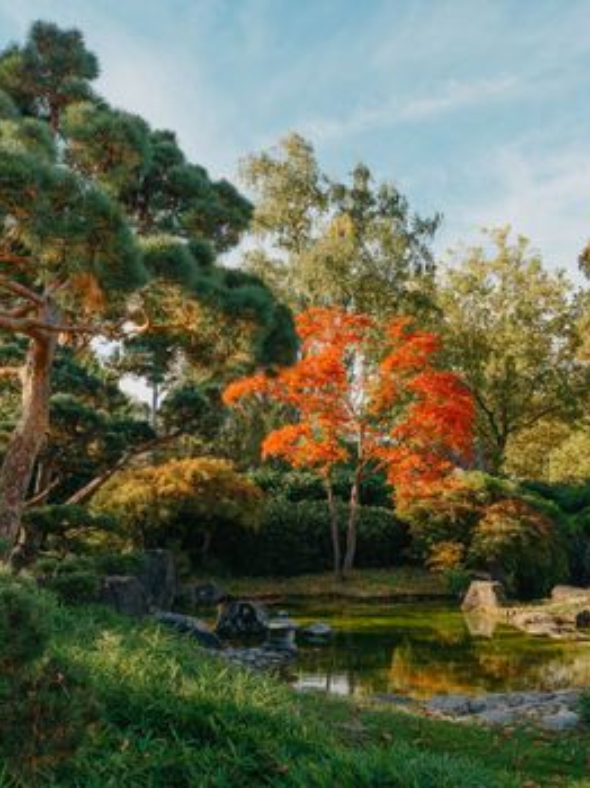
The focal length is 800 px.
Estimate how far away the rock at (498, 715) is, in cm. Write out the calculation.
Opposite edges: (476, 716), (516, 717)
Real size ≈ 33.6 cm
Apparent size = √((516 - 476)² + (717 - 716)²) = 40 px
Distance from the camera = focal length × real size / apparent size = 800 × 33.6 / 40 = 672.0 cm
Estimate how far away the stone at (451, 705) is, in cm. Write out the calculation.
Opposite edges: (426, 703), (471, 703)
Real size ≈ 41.1 cm
Apparent size = 471 - 426 = 45 px
Distance from the camera = focal length × real size / apparent size = 800 × 41.1 / 45 = 730.7 cm
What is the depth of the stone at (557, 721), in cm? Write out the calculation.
Opposite edges: (542, 726), (578, 715)
Real size ≈ 30.5 cm
Apparent size = √((578 - 542)² + (726 - 715)²) = 38 px
Distance from the camera = focal length × real size / apparent size = 800 × 30.5 / 38 = 642.1 cm
